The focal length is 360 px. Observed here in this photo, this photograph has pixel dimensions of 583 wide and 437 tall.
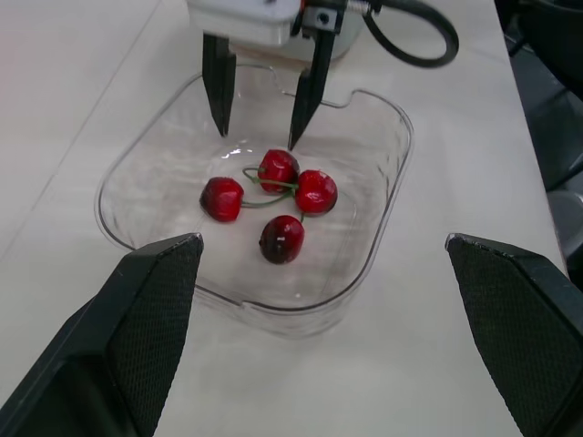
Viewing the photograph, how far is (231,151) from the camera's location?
0.292 meters

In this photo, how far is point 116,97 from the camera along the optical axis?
336 millimetres

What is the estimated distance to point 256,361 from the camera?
21.0 centimetres

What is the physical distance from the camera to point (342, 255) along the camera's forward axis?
248 millimetres

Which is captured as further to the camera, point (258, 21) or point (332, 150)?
point (332, 150)

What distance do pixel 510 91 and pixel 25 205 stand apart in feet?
1.412

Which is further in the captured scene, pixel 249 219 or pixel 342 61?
pixel 342 61

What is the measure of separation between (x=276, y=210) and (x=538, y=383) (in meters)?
0.212

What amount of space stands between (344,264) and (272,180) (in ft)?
0.257

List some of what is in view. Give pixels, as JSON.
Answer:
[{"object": "bowl", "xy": [357, 152]}]

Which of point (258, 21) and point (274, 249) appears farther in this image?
point (274, 249)

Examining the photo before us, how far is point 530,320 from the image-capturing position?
0.220 ft

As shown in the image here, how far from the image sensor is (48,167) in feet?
0.960

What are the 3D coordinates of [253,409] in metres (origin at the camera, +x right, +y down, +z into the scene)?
(-0.022, 0.106, 0.196)

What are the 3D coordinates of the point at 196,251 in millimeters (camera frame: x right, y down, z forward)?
(-26, 9, 95)

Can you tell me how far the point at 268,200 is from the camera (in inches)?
10.64

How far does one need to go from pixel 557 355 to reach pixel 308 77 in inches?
7.47

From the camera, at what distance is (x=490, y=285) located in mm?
80
